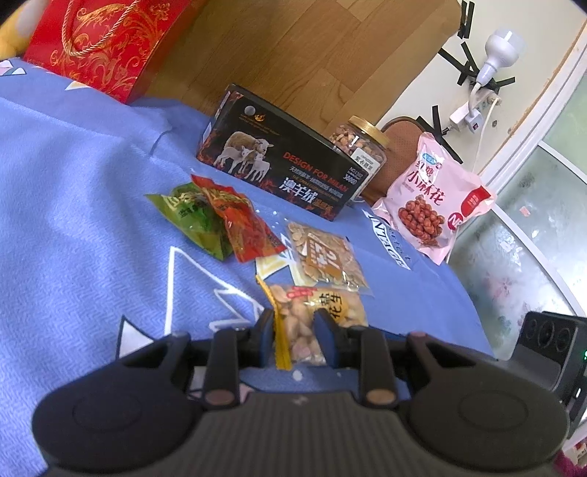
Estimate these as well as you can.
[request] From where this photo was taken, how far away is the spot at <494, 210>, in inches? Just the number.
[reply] 25.0
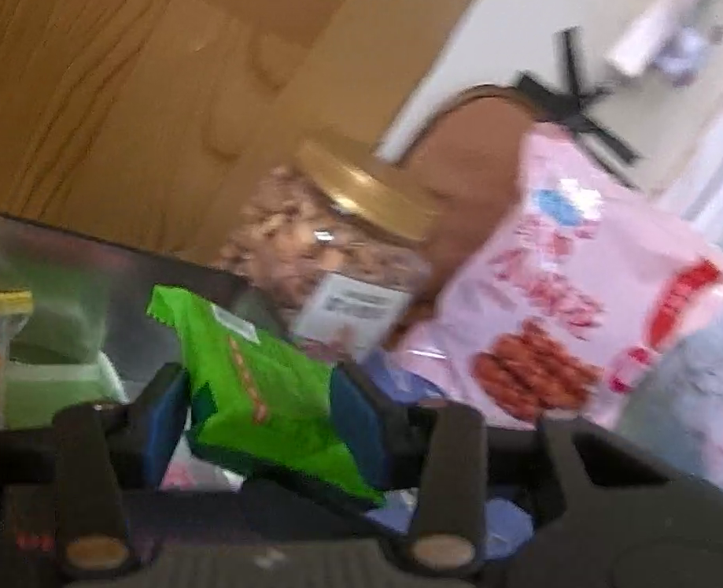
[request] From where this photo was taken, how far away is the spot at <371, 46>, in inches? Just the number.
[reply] 12.8
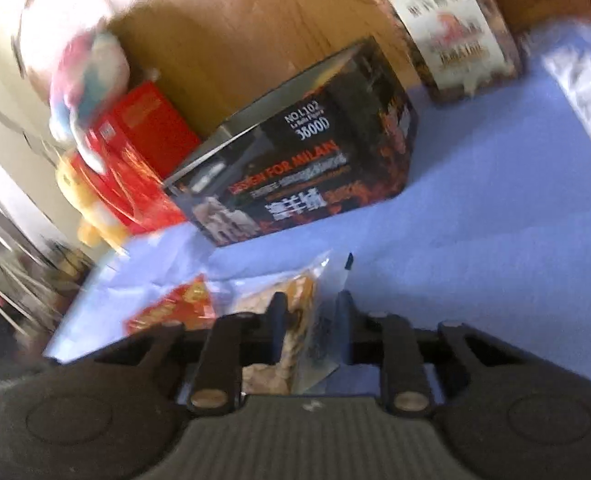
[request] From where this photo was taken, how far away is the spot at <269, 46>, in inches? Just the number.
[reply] 14.4
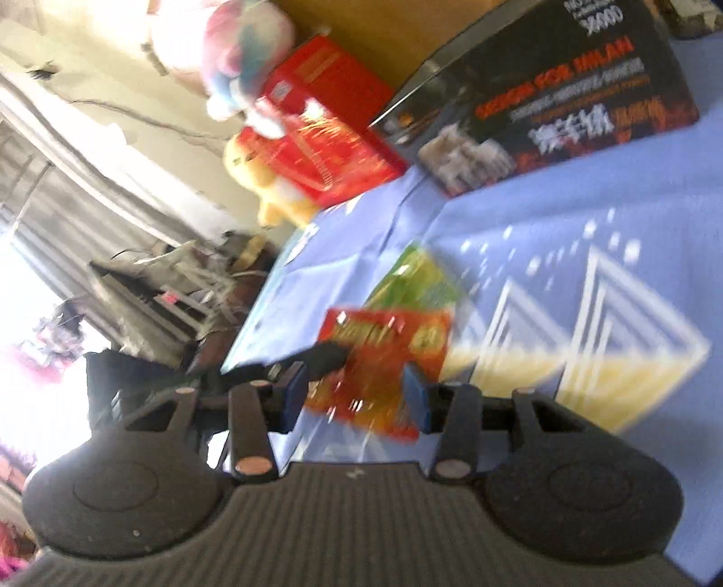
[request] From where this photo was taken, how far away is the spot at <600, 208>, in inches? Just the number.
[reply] 4.5
